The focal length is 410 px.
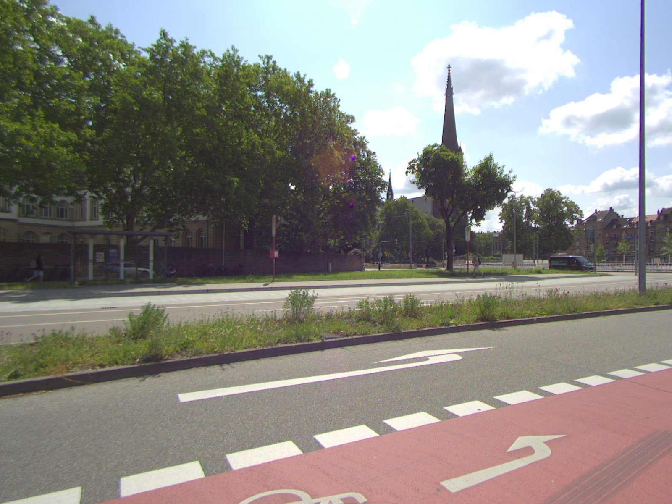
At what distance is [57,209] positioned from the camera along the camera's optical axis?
60.8 m

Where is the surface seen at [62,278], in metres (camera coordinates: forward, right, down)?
(21.54, -13.91, 1.31)

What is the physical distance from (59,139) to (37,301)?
8809 mm

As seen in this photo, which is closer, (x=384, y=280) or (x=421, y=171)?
(x=384, y=280)

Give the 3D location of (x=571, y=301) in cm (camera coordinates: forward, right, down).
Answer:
(1068, 622, 126)

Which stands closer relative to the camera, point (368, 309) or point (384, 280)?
point (368, 309)

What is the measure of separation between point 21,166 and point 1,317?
15008 mm

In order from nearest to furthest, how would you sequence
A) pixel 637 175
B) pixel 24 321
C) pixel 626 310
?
pixel 24 321
pixel 626 310
pixel 637 175

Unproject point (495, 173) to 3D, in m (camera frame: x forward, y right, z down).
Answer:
(34.79, 13.59, -6.45)

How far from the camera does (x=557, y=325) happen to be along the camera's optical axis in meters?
8.57

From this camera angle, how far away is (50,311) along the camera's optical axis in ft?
39.3

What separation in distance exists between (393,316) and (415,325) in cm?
56

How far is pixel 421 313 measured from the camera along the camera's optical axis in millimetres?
8754

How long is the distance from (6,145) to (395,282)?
19.3m

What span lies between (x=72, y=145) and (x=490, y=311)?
25151mm

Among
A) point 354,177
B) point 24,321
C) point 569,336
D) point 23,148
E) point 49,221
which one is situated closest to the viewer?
point 569,336

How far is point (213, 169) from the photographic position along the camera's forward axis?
2877cm

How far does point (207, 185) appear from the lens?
2825 cm

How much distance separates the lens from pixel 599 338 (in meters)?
7.25

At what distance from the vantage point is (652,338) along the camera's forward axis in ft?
24.2

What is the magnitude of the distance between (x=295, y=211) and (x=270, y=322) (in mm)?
33260

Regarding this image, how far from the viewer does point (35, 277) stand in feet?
69.1

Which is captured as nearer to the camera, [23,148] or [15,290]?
[15,290]
